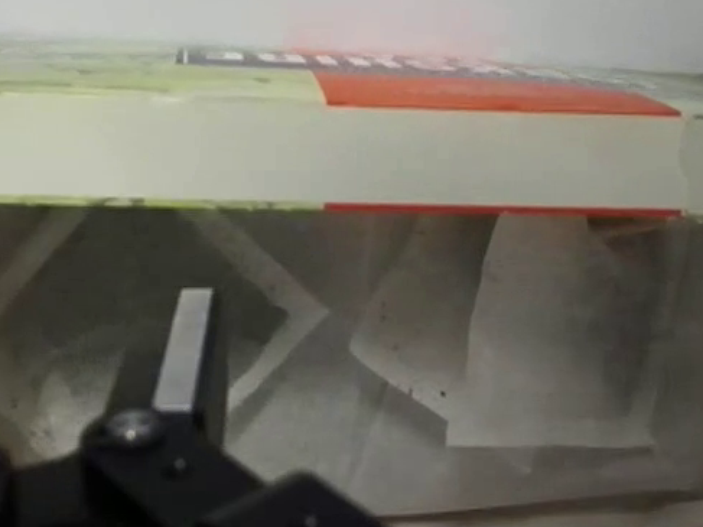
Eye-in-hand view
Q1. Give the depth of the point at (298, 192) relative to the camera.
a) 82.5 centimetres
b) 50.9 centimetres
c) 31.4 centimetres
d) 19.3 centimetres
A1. d

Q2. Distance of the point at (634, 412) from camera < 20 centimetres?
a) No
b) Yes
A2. a

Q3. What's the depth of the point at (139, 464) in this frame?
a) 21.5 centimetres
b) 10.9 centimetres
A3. b

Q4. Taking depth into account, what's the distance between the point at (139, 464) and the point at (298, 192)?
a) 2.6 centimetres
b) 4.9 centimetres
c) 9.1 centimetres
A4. c

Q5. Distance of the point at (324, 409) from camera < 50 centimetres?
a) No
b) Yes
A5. b

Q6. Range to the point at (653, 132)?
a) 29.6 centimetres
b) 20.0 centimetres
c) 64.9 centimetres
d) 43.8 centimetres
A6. b

